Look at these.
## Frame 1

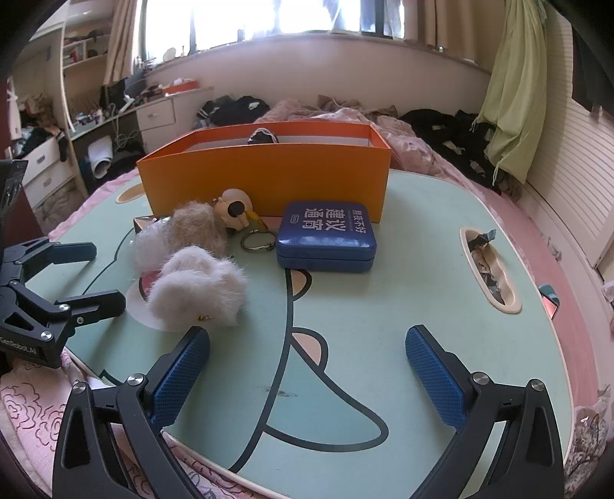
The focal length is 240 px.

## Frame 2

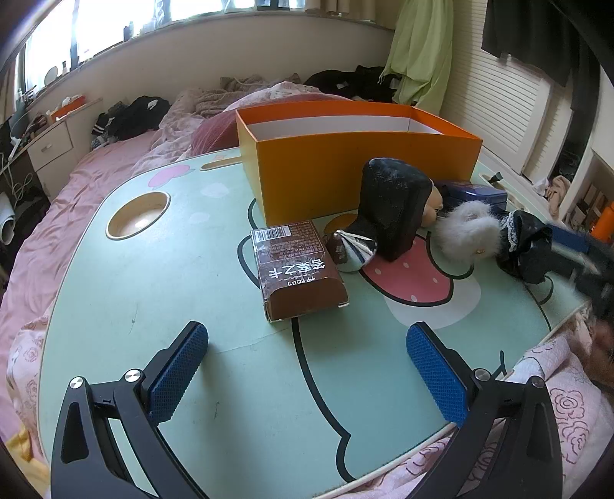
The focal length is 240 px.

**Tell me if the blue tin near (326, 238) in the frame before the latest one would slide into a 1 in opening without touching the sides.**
no

